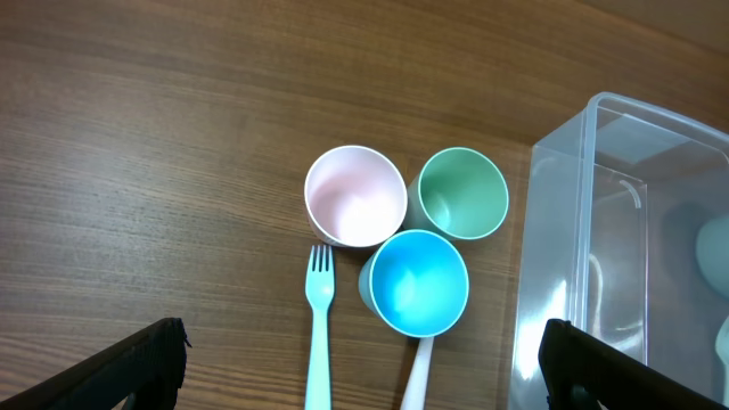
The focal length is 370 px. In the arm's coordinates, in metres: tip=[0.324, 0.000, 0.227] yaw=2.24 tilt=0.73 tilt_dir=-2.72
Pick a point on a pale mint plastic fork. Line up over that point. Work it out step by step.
Pale mint plastic fork: pixel (320, 273)
Going straight down, the gripper lands at: (304, 310)
Offset right in the picture: about 0.013 m
Offset up in the picture: about 0.032 m
Picture right, in the arm's axes = (cos(yaw), sin(yaw)) = (cos(2.24), sin(2.24)) = (-0.620, 0.784)
Picture up, in the arm's axes = (-sin(yaw), cos(yaw)) = (-0.784, -0.620)
Move = offset right * picture right + offset up * picture up = 0.013 * (-0.620, 0.784) + 0.032 * (-0.784, -0.620) = (-0.033, -0.010) m
Goal = tip + move = (0.324, 0.000) + (-0.033, -0.010) = (0.291, -0.010) m
Distance to move = sqrt((-0.033)^2 + (-0.010)^2) = 0.034 m
Lined up before the move (within 0.02 m)? 0.034 >= 0.02, so no
